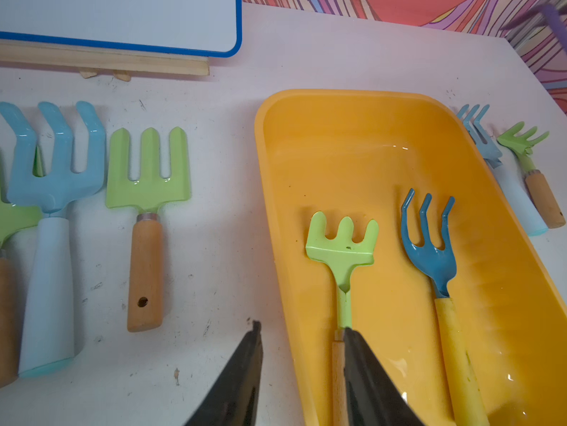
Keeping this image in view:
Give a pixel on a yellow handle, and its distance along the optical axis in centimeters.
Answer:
(459, 359), 21.4 centimeters

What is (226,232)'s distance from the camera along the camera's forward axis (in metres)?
0.239

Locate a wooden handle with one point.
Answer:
(340, 377)

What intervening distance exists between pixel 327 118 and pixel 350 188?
0.081 metres

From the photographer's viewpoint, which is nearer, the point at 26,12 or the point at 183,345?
the point at 183,345

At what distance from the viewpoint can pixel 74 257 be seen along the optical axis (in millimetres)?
210

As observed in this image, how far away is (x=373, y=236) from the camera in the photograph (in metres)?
0.248

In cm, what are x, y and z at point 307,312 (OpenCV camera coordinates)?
(2.3, 8.6, 22.3)

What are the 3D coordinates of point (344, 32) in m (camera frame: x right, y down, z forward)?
(0.111, -0.305, 0.420)

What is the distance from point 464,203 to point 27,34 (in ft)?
1.550

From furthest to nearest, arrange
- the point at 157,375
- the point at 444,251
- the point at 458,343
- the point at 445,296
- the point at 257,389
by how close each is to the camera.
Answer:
1. the point at 444,251
2. the point at 445,296
3. the point at 458,343
4. the point at 157,375
5. the point at 257,389

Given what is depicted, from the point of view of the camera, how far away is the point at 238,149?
27.8cm

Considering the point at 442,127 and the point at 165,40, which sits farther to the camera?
the point at 442,127

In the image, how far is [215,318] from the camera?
0.209 meters

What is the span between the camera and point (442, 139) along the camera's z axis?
0.948ft

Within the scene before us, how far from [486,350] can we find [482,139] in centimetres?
30.6

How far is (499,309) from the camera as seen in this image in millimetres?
242

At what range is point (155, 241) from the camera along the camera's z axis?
209mm

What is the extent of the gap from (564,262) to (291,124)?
0.418 m

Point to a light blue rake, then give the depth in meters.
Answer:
(49,177), 0.224 meters
